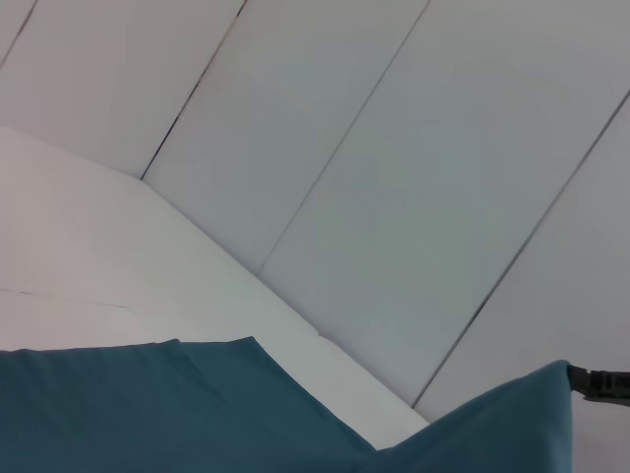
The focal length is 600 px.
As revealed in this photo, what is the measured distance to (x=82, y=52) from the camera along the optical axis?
108.4 cm

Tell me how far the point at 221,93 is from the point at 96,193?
0.38 metres

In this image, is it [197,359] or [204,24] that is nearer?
[197,359]

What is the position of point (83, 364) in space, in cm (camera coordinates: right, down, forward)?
(-18.3, 10.0, 49.1)

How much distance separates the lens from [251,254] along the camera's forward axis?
115.4 centimetres

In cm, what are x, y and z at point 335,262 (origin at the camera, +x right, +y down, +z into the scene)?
(4.7, 3.9, 106.4)

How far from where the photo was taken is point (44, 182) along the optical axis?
895 mm

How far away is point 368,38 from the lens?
1112mm

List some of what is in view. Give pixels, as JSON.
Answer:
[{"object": "shirt", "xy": [512, 435]}]

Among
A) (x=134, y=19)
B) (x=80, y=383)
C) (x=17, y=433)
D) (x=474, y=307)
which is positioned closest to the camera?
(x=17, y=433)

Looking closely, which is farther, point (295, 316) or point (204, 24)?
point (204, 24)

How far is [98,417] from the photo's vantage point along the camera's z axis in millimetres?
439

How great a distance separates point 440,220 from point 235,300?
357mm

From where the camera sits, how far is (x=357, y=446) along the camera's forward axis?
0.65 m

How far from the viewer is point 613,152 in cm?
88.4

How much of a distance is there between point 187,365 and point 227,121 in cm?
73.5

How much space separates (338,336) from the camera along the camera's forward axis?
1.03 metres

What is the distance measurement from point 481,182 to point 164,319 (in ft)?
1.82
